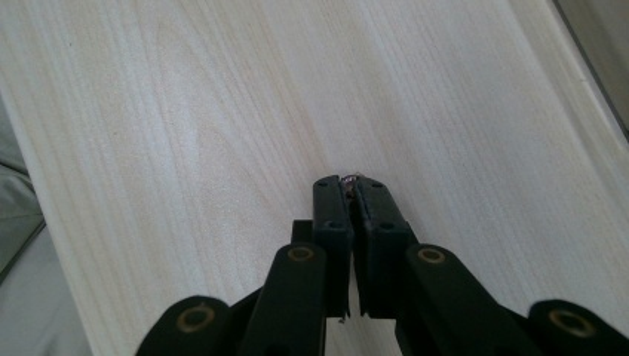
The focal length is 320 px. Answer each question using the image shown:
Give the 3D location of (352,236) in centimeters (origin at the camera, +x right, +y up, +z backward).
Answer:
(0.9, -1.4, -7.5)

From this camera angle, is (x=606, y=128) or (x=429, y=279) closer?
(x=429, y=279)

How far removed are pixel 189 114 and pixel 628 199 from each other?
6.21 inches

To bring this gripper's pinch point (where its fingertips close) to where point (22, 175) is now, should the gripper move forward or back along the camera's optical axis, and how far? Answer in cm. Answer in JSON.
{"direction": "forward", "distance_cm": 13.1}

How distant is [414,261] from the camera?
0.067m

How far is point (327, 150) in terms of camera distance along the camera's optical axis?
0.117 m

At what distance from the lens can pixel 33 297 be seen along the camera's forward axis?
0.698ft

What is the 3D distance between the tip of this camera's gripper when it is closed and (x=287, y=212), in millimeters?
20

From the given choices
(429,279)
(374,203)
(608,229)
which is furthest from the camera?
(608,229)

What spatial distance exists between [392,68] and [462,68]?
0.081ft

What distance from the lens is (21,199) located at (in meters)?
0.240

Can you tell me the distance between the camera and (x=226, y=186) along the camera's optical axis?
11.8 centimetres

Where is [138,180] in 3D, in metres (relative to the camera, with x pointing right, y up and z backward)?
(-0.065, -0.001, -0.120)

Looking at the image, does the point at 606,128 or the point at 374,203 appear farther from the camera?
the point at 606,128

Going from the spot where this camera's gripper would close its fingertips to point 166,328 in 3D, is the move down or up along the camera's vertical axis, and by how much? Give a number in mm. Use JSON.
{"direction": "down", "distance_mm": 19}

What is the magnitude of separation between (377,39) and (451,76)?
0.098 feet

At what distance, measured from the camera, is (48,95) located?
12.3 centimetres

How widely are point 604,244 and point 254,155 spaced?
12.6 centimetres

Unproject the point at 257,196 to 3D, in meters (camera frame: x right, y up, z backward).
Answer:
(-0.021, -0.007, -0.117)

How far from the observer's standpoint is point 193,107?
0.120 m

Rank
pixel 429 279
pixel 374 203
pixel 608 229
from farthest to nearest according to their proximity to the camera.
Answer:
1. pixel 608 229
2. pixel 374 203
3. pixel 429 279

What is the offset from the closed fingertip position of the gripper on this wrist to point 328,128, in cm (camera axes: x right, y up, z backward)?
(-0.4, 2.4, -0.5)

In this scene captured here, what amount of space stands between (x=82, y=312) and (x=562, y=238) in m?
0.174

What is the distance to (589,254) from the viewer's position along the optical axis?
0.361 feet

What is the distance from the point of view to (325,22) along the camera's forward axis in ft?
0.390

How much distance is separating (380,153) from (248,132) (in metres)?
0.049

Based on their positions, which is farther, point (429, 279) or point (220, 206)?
point (220, 206)
